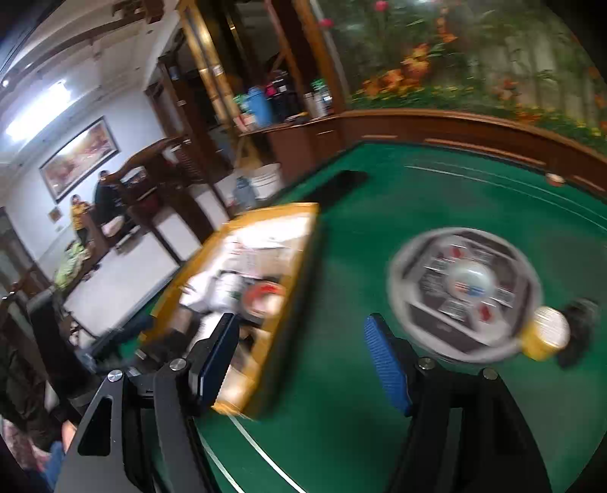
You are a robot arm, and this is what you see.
The z-distance from the camera to the point at (181, 85) is 254 centimetres.
The z-distance from the camera to the point at (304, 456) is 14 centimetres.
The z-distance from the camera to the point at (246, 182) is 208 centimetres.
The z-distance from the camera to the point at (348, 135) is 134 centimetres.
The z-distance from the camera to the point at (108, 250) is 301 centimetres.
